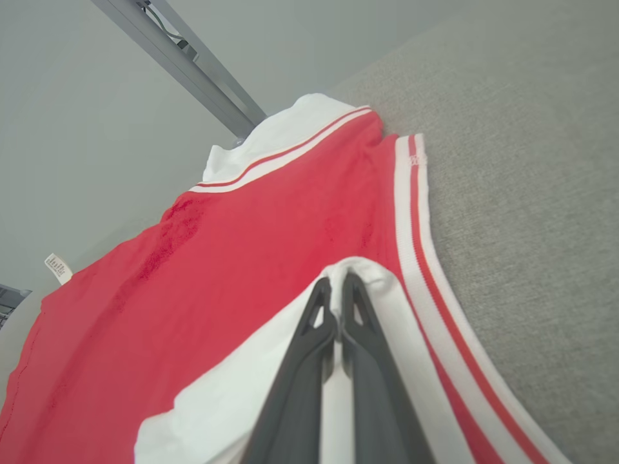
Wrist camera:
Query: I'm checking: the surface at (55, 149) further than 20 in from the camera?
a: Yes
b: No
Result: a
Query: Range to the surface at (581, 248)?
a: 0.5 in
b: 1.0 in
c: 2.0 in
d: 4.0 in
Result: d
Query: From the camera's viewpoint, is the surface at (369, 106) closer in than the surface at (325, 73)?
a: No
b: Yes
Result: b
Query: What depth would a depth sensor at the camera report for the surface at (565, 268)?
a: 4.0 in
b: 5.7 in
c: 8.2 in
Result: a
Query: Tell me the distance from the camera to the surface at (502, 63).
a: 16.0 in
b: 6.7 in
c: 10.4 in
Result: b
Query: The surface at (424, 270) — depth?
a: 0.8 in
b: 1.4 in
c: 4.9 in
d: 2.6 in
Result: c
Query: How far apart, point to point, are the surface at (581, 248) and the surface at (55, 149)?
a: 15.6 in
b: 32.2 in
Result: b
